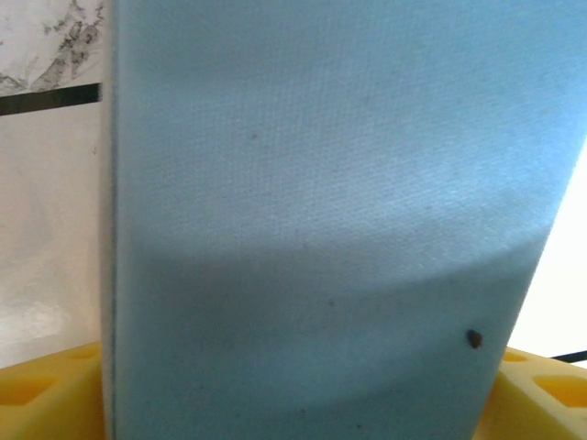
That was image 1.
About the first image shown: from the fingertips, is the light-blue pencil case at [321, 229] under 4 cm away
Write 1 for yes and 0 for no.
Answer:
0
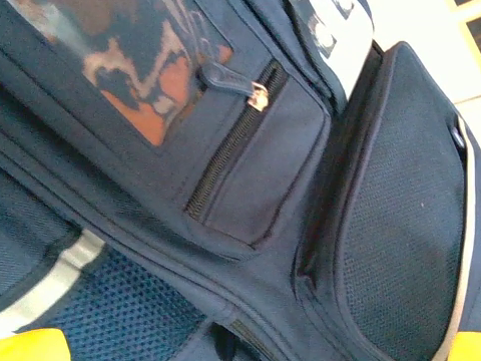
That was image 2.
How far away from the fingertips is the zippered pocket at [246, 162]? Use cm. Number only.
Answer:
10.8
